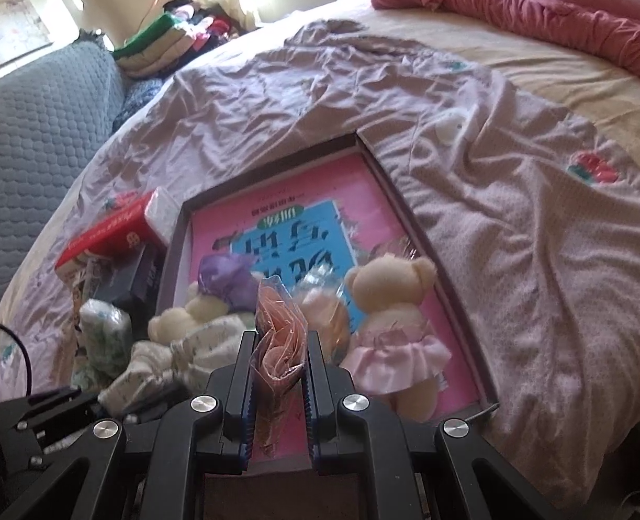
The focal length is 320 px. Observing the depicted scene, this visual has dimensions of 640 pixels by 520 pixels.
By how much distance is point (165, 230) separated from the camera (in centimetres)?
31.8

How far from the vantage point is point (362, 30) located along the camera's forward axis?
0.747m

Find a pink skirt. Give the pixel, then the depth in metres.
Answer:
(395, 359), 0.168 metres

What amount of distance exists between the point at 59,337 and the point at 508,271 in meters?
0.525

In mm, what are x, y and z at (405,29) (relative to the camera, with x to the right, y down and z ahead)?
(241, -589, 658)

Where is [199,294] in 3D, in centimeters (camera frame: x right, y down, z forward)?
(-9.5, 2.8, 24.3)

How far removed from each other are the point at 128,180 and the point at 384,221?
0.574m

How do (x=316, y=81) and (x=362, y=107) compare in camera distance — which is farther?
(x=316, y=81)

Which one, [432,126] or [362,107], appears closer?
[432,126]

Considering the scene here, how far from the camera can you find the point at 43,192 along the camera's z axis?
742 millimetres

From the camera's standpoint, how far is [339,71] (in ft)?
1.746

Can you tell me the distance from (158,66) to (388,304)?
200.9 centimetres

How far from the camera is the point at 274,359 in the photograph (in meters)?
0.112

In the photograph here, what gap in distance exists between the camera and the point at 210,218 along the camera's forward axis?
0.362 metres

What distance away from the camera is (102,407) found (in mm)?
148

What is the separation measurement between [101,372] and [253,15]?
271.8 cm

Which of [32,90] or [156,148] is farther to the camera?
[32,90]

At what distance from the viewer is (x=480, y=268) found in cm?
21.2
